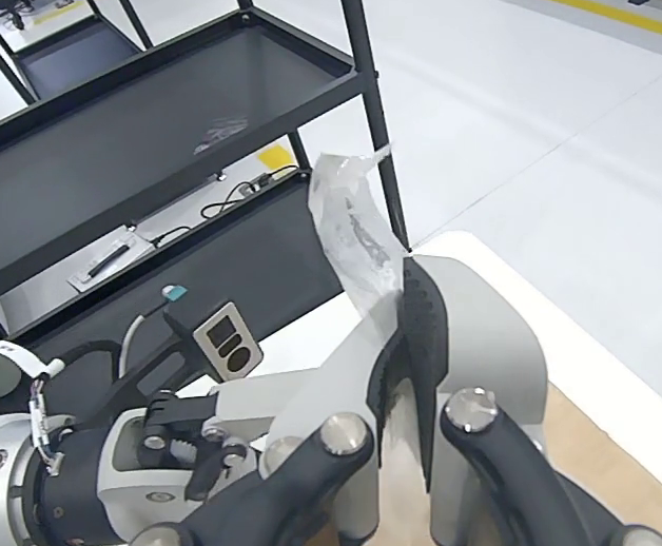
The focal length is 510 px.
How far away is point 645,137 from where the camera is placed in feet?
4.85

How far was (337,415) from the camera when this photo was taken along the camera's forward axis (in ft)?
0.28

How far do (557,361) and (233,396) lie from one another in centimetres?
38.7

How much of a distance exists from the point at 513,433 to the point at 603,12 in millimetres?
2500

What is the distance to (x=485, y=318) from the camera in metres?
0.09

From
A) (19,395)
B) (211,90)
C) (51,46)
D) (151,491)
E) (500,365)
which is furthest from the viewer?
(51,46)

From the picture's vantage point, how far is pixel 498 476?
0.240 feet

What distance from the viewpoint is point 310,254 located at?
37.52 inches

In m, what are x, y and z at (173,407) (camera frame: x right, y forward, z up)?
(-0.065, 0.225, -0.056)

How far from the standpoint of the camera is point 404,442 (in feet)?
0.37

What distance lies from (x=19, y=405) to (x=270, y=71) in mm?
669

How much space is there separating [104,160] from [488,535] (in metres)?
0.68

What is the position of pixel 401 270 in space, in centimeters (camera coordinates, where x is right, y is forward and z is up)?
(1.4, 11.1, 0.0)

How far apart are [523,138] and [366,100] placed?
107.0 centimetres

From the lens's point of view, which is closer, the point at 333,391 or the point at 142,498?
the point at 333,391

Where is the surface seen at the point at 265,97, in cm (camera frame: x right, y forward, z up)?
(-9.0, 67.9, 22.2)

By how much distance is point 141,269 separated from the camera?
978 millimetres

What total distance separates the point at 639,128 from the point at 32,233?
1.65 meters

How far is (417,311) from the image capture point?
0.10m

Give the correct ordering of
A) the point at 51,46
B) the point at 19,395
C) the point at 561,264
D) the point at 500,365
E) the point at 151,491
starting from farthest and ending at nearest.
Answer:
the point at 51,46
the point at 561,264
the point at 19,395
the point at 151,491
the point at 500,365

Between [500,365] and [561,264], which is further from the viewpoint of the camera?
[561,264]

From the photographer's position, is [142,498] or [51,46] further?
[51,46]

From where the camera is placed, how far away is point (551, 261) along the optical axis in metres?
1.26
